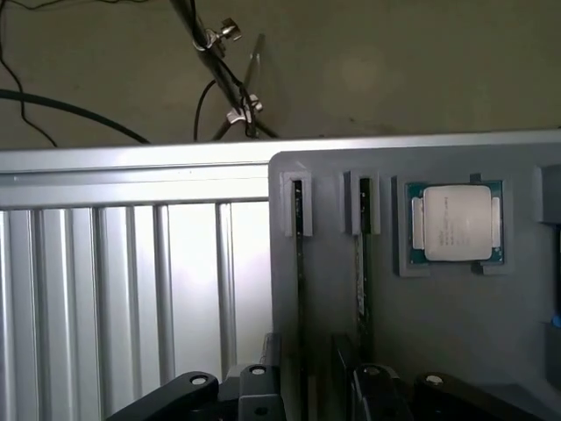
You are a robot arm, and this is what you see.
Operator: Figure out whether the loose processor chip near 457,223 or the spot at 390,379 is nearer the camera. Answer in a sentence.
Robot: The spot at 390,379 sits closer.
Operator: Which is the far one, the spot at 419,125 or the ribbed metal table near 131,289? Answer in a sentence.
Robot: The spot at 419,125 is further.
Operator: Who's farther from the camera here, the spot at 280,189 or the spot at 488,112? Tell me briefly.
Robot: The spot at 488,112, by depth.
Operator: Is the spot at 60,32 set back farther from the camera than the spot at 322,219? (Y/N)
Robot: Y
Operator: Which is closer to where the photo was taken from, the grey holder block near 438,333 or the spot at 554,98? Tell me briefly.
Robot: Looks like the grey holder block near 438,333.
